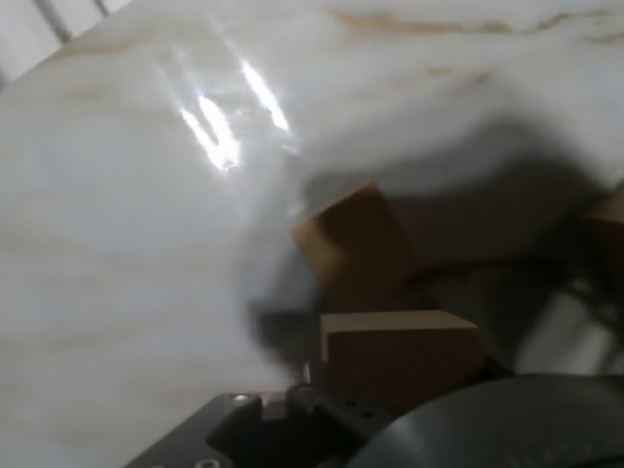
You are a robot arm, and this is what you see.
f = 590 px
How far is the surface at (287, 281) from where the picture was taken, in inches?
I'd say 13.3 inches.
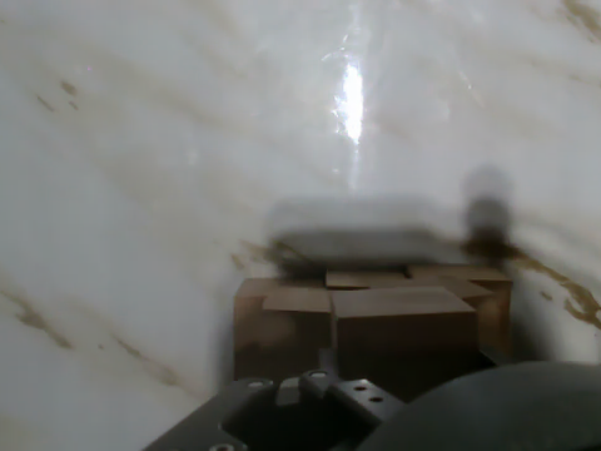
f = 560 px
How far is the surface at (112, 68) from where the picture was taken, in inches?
I'd say 13.5 inches.
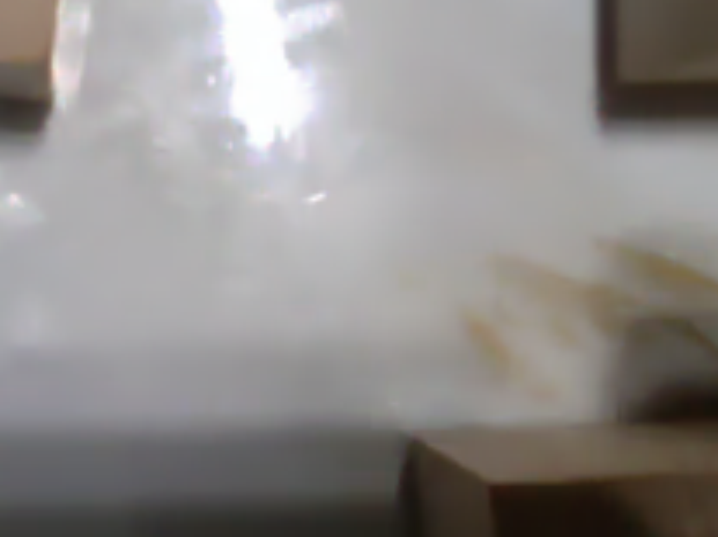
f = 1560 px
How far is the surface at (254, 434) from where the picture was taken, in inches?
I'd say 9.6 inches.
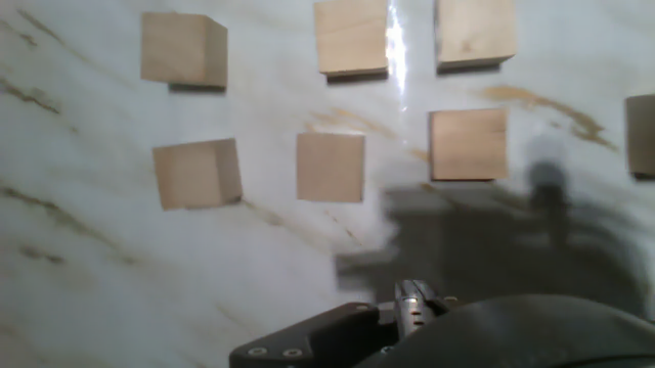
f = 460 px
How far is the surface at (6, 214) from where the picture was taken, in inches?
I'd say 17.1 inches.
